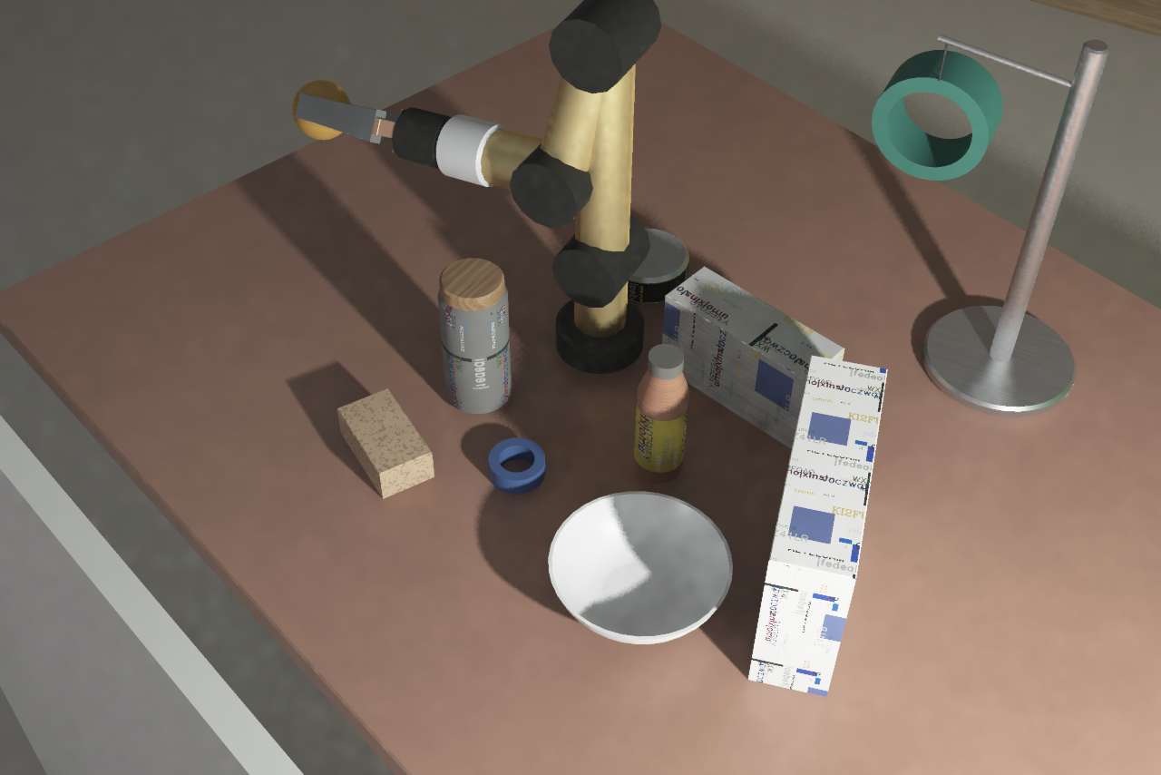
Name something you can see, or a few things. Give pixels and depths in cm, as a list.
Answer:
- box (385, 443): 124.5 cm
- jar (474, 335): 123.7 cm

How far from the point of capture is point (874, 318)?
4.640 ft

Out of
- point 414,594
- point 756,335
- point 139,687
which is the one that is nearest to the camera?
point 139,687

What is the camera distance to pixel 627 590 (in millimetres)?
1174

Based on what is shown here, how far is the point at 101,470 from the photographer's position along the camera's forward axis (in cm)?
230.4

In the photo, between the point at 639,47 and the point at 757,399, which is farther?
the point at 757,399

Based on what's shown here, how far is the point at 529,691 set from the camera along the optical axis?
1110 mm

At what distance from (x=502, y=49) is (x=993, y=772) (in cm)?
241.8

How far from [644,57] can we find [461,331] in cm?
64.4

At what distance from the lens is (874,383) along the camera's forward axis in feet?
3.712

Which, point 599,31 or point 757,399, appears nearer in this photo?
point 599,31

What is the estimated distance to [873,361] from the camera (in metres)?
1.371

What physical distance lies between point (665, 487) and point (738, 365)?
13.0 centimetres

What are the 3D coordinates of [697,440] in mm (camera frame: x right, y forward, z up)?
(107, 1297, -49)

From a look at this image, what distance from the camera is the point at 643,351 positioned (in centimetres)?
137.8

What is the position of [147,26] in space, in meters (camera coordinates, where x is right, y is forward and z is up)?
(-0.996, 3.236, 0.829)

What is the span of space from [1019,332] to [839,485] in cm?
42.2

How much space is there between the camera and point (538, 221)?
123.0 cm
